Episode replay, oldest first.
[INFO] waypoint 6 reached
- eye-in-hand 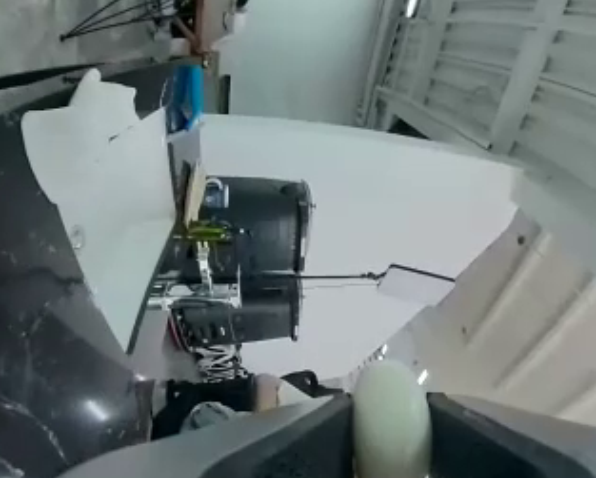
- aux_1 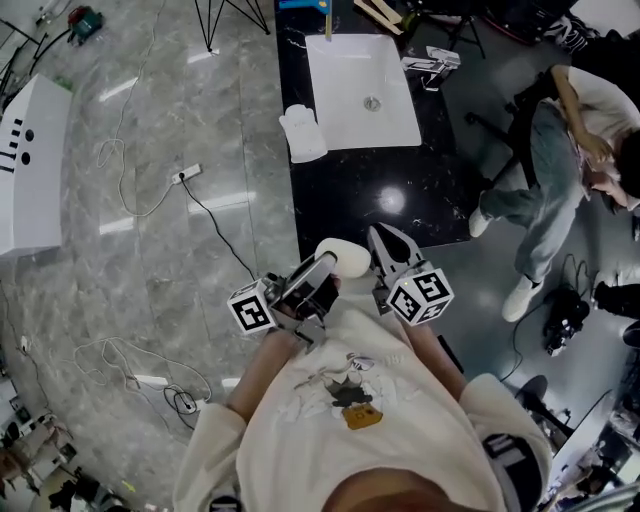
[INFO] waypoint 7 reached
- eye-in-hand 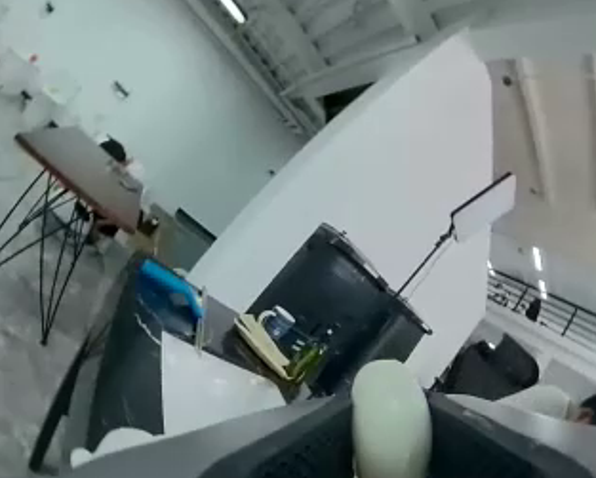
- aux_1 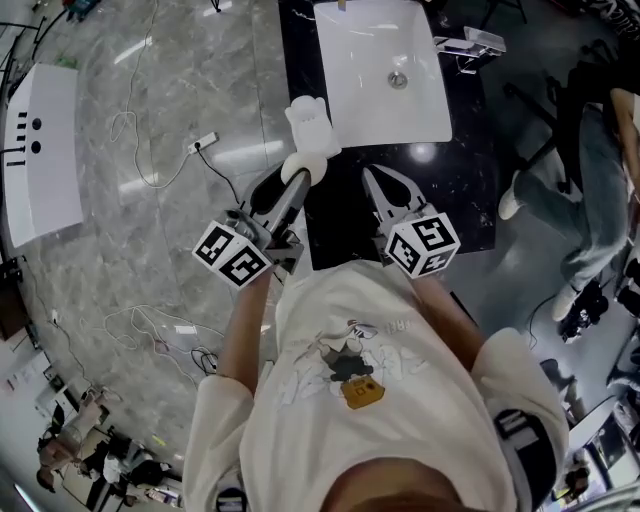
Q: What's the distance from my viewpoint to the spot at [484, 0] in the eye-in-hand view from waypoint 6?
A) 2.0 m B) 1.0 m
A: A)
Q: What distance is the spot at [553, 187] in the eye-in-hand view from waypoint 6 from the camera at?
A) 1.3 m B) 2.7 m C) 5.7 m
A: A)
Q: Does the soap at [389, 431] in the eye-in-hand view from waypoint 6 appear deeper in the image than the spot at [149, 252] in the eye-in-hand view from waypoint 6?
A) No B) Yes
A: A)
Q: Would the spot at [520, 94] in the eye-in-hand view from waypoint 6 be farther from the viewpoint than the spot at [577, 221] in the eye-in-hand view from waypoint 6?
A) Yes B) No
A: A)
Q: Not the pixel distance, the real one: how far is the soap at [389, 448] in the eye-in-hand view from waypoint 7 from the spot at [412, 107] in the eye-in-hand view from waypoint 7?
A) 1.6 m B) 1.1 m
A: A)
